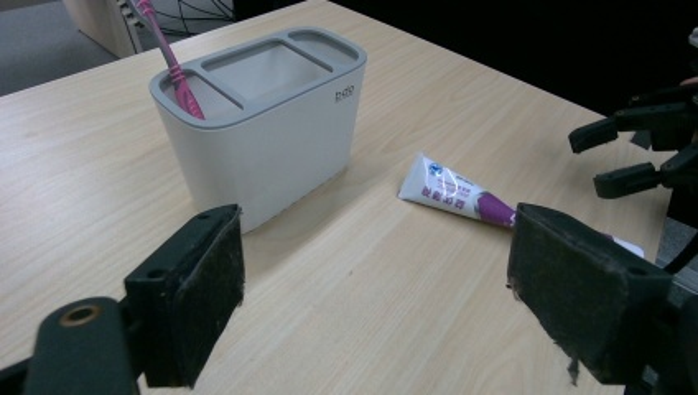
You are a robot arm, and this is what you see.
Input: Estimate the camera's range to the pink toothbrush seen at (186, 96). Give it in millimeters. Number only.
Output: 236
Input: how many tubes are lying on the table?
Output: just one
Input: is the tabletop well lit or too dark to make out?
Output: well lit
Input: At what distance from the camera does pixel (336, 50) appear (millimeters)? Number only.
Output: 292
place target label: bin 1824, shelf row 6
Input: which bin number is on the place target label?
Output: bin 1824
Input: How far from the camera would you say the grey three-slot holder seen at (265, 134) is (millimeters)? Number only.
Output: 232
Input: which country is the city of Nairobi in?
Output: Kenya
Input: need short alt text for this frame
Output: A robot gripper's view of a wooden table with a toothbrush in a holder and a tube lying nearby.
